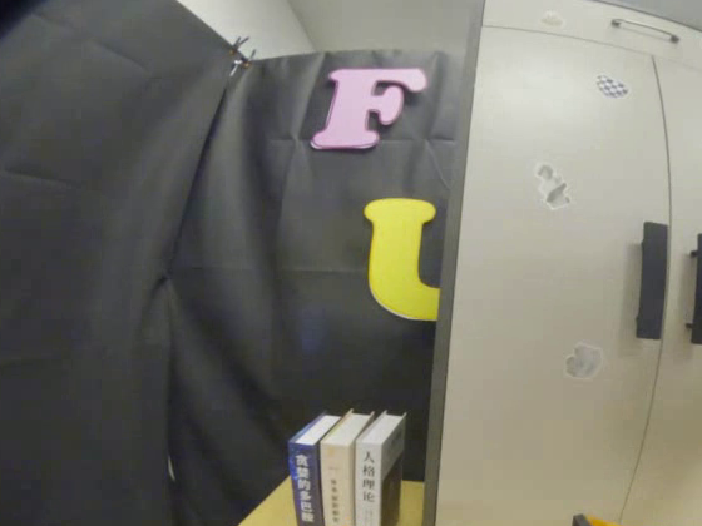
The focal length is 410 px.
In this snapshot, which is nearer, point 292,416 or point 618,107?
point 618,107

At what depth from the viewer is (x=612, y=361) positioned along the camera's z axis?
14.42 inches

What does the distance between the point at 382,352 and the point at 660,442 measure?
634 mm

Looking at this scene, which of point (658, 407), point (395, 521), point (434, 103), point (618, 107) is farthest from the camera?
point (434, 103)

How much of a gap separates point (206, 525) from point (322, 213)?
3.511 ft

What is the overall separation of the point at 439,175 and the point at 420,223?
0.149 metres

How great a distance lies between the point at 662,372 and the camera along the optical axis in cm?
34.5

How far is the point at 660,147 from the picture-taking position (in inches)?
14.98

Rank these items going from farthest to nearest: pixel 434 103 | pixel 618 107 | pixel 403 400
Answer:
pixel 434 103
pixel 403 400
pixel 618 107

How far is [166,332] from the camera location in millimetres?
961

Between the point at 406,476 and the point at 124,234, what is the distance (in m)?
0.946

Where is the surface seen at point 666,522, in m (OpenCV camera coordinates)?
(0.409, 0.394, 0.302)

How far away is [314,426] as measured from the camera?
1.825 ft

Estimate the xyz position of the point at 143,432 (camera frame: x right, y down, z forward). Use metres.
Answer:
(-0.550, 0.426, 0.823)

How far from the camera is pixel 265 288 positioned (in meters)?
0.993

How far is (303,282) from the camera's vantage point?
0.968 meters

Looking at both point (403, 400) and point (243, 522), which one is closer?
point (243, 522)

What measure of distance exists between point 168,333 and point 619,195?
1.021 m

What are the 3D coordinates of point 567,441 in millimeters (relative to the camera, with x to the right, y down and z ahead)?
(243, 232, 368)

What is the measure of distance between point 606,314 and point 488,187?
0.214 meters

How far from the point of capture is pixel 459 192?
440mm

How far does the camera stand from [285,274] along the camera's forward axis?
98.4 centimetres

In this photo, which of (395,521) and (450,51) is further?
(450,51)
